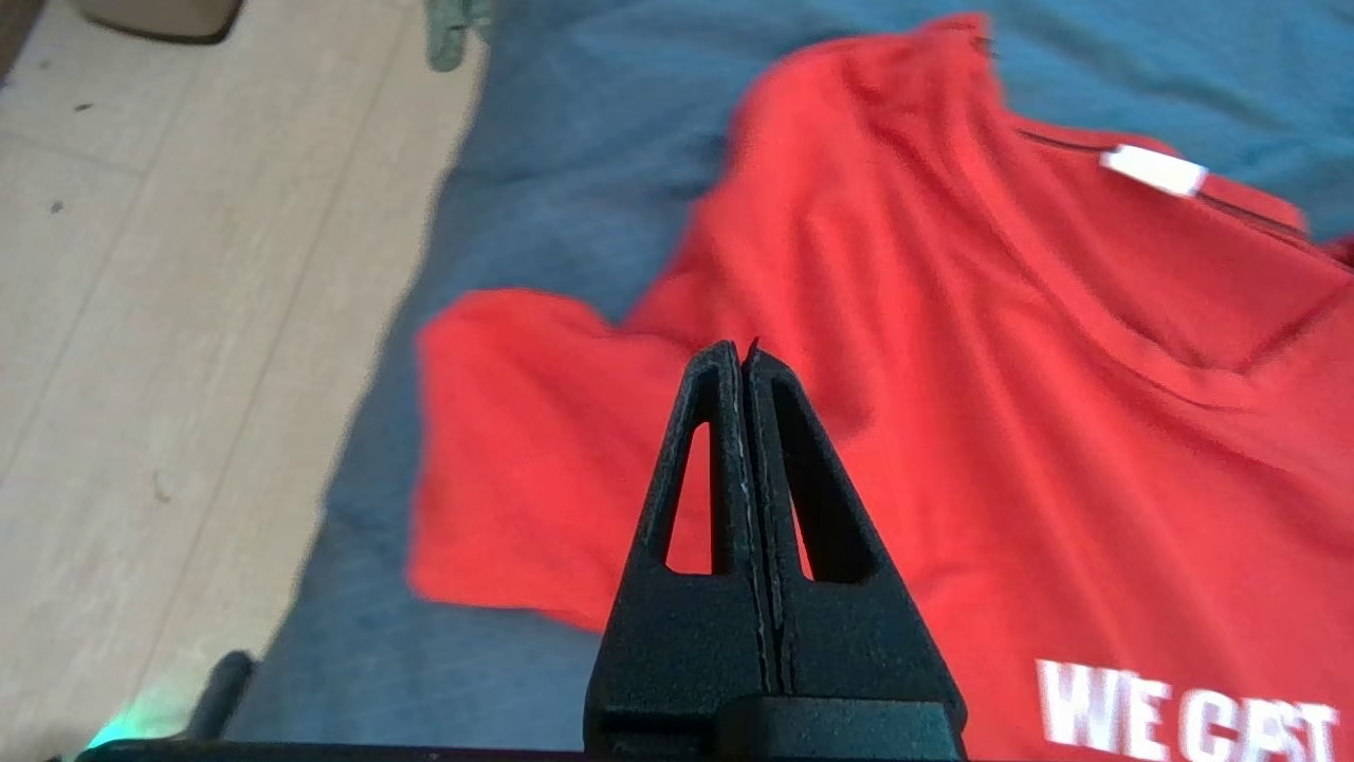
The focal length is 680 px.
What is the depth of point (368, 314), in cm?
84.1
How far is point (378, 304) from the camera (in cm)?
84.6
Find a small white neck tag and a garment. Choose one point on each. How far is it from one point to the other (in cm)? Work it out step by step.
Small white neck tag: pixel (1168, 173), depth ≈ 24.0 cm
Garment: pixel (1060, 334), depth ≈ 23.2 cm
Gap across the image ≈ 7.3 cm
Depth gap = 24.0 - 23.2 = 0.8 cm
Total distance = √(gap across the image² + depth gap²) = √(7.3² + 0.8²) = 7.3 cm
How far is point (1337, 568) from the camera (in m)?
0.240
